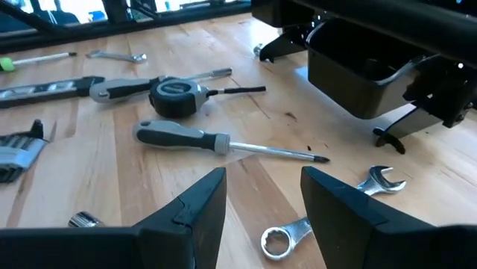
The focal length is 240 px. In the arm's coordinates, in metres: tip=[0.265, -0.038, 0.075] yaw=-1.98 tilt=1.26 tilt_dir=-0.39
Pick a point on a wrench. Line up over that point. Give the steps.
Wrench: at (295, 231)
Spot straight below the gripper: (265, 262)
Error right in the picture ≈ 0.023 m
Error up in the picture ≈ 0.022 m
Picture right, in the arm's axes = (cos(yaw), sin(yaw)) = (cos(-1.98), sin(-1.98)) = (-0.398, -0.917)
Picture up, in the arm's axes = (-sin(yaw), cos(yaw)) = (0.917, -0.398)
Move = error right × picture right + error up × picture up = 0.023 × (-0.398, -0.917) + 0.022 × (0.917, -0.398) = (0.011, -0.030) m
Goal = tip + move = (0.265, -0.038) + (0.011, -0.030) = (0.276, -0.068) m
Distance to move = √(0.011² + (-0.030)²) = 0.032 m
Lined up already (within 0.02 m)? 0.032 ≥ 0.02, so no
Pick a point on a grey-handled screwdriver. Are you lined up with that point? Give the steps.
Grey-handled screwdriver: at (162, 134)
Spot straight below the gripper: (265, 262)
Error right in the picture ≈ -0.095 m
Error up in the picture ≈ 0.115 m
Picture right, in the arm's axes = (cos(yaw), sin(yaw)) = (cos(-1.98), sin(-1.98)) = (-0.398, -0.917)
Picture up, in the arm's axes = (-sin(yaw), cos(yaw)) = (0.917, -0.398)
Move = error right × picture right + error up × picture up = -0.095 × (-0.398, -0.917) + 0.115 × (0.917, -0.398) = (0.143, 0.041) m
Goal = tip + move = (0.265, -0.038) + (0.143, 0.041) = (0.408, 0.003) m
Distance to move = √(0.143² + 0.041²) = 0.149 m
Lined up (within 0.02 m)? 0.149 ≥ 0.02, so no
